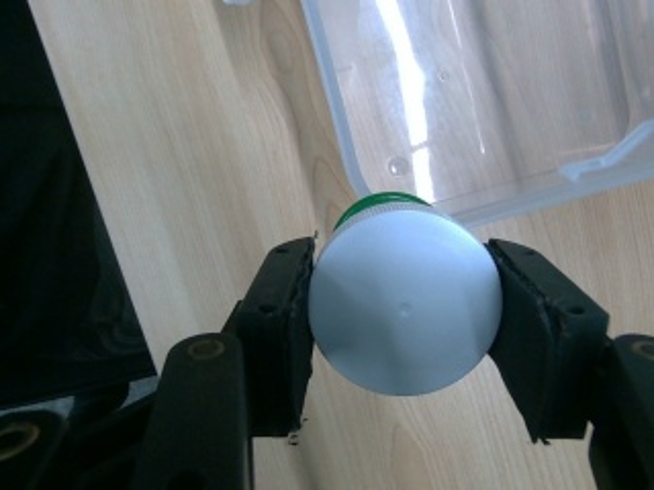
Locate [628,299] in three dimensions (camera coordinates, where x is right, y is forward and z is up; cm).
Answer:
(19.4, 27.1, -3.5)

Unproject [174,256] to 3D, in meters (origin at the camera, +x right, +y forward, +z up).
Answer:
(-0.092, 0.277, -0.007)

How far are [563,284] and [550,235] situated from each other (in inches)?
8.46

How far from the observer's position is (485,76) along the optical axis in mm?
260

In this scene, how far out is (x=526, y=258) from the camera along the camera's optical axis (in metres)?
0.09

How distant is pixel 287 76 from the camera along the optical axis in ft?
0.87

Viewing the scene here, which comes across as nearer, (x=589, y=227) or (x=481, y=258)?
(x=481, y=258)

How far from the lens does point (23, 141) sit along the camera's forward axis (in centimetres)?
31.0

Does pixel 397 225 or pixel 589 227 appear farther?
pixel 589 227

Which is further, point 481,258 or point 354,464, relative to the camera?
point 354,464

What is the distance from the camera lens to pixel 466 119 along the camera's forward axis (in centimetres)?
26.3

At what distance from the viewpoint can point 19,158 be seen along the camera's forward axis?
312 millimetres

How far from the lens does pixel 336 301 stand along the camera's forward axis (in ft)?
0.29

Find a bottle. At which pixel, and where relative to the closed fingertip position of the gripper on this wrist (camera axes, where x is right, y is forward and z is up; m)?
(399, 311), offset (-0.003, -0.024, -0.007)

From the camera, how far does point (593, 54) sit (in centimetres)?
25.7

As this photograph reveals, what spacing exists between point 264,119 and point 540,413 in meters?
0.23

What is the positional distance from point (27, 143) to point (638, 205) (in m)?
0.40

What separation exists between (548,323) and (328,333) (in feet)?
0.14
